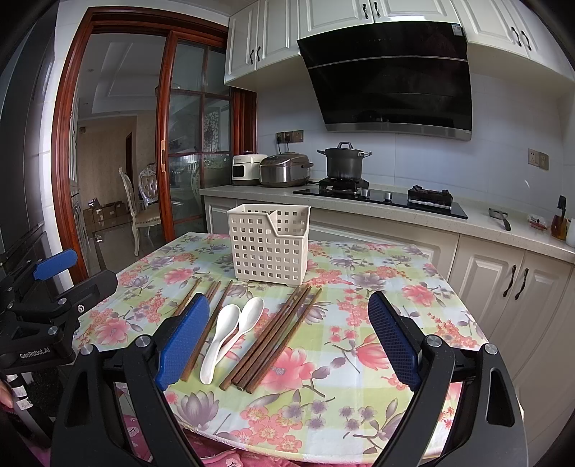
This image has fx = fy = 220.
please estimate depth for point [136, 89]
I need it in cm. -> ~302.6 centimetres
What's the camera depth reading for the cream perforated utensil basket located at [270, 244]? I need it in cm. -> ~41.0 centimetres
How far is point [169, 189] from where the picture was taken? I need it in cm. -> ~136.8 centimetres
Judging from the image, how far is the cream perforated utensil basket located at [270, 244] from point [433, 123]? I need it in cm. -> ~111.3 centimetres
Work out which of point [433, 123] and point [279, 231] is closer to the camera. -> point [279, 231]
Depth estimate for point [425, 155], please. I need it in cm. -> ~105.2 centimetres
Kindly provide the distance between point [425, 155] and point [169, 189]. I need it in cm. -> ~166.9 centimetres
